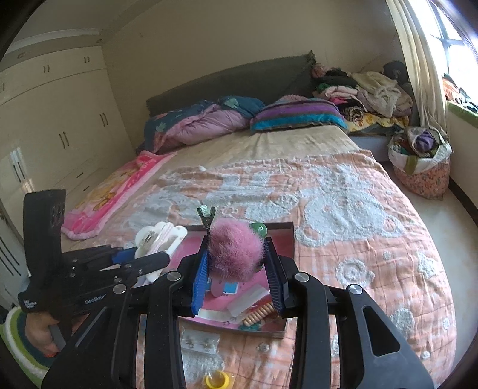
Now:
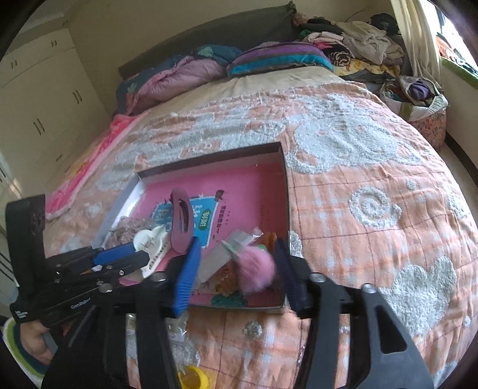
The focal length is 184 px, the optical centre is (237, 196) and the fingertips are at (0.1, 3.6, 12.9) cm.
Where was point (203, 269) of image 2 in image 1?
[234, 308]
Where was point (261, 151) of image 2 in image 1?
[278, 227]
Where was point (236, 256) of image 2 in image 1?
[257, 302]
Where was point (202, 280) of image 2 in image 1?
[233, 315]
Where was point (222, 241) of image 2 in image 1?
[247, 291]
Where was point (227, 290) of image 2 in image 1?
[249, 322]
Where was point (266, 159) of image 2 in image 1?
[281, 232]
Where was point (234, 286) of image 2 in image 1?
[254, 319]
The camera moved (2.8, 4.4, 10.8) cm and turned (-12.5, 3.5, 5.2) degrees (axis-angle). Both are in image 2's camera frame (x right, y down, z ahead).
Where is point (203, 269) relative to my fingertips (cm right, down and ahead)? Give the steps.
Same point in image 1: (234, 308)
Lens distortion: too large to triangulate
Depth by eye ≈ 18.3 cm
Right of the camera ≈ -3.6 cm
Down from the camera ≈ 7.8 cm
From the fingertips = (right, down, depth) - fingertips = (-3.6, 7.8, 18.3) - (0.1, 3.6, 12.9) = (-3.7, 4.2, 5.4) cm
If I closed now, would that point be between the fingertips? no
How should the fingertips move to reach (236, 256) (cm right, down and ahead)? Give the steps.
Same point in image 1: (257, 302)
Lens distortion: too large to triangulate
Depth by eye ≈ 17.1 cm
Right of the camera ≈ -0.1 cm
Down from the camera ≈ 5.8 cm
From the fingertips = (right, down, depth) - fingertips = (-0.1, 5.8, 17.1) - (0.1, 3.6, 12.9) = (-0.2, 2.2, 4.2) cm
If I closed now, would that point be between the fingertips? no
